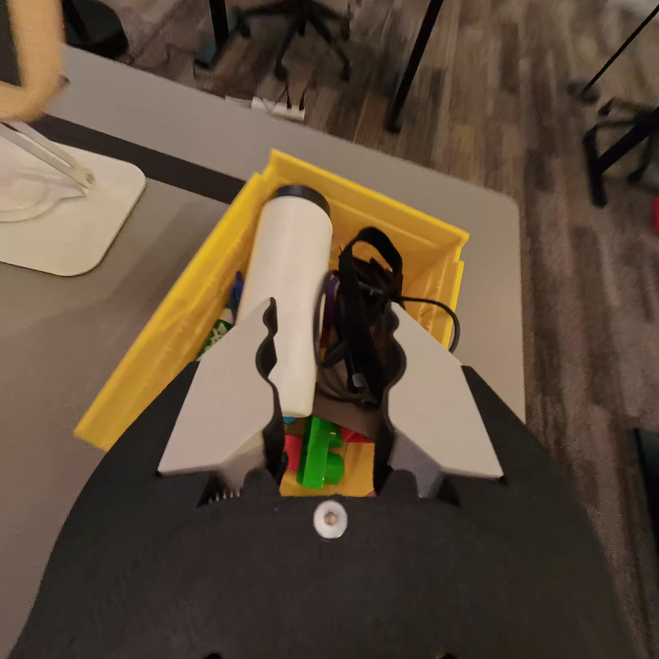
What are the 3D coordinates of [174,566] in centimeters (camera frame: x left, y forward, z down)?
(2.5, 4.4, 3.8)

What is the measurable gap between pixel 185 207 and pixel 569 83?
10.224 feet

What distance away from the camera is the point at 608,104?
6.304ft

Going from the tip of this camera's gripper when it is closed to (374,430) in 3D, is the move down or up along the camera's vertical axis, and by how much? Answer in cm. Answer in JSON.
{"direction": "down", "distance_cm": 10.0}

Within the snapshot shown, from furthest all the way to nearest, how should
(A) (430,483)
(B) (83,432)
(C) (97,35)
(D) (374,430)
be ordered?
(C) (97,35)
(D) (374,430)
(B) (83,432)
(A) (430,483)

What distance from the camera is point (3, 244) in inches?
11.50

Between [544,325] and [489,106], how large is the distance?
151.5cm

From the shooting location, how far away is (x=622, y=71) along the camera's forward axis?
2273 mm

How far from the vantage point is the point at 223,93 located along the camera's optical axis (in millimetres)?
1404

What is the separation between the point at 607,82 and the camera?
216.7 centimetres

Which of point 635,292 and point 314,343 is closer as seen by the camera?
point 314,343

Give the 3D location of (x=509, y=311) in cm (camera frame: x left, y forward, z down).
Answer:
(-24.7, 38.0, -2.4)

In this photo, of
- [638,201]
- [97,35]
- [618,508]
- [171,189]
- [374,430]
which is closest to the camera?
[374,430]

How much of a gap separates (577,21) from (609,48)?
1.281ft

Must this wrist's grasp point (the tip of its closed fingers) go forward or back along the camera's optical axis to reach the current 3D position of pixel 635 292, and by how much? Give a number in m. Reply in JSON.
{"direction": "forward", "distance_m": 1.277}

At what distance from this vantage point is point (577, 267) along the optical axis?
1.419 m

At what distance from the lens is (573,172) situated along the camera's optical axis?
5.543 feet

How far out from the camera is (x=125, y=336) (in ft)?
0.936

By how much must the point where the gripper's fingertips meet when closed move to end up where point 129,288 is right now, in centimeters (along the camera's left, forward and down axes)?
(22.0, 15.1, -3.0)

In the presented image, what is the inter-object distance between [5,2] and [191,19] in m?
2.192

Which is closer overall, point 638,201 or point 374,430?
point 374,430

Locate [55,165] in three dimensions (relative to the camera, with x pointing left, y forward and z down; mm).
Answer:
(271, 273, -162)

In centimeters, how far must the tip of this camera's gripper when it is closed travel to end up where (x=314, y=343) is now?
7.0

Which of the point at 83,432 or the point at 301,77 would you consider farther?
the point at 301,77

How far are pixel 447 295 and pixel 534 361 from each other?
3.998 ft

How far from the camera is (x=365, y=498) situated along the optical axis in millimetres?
53

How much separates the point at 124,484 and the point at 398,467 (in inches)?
2.49
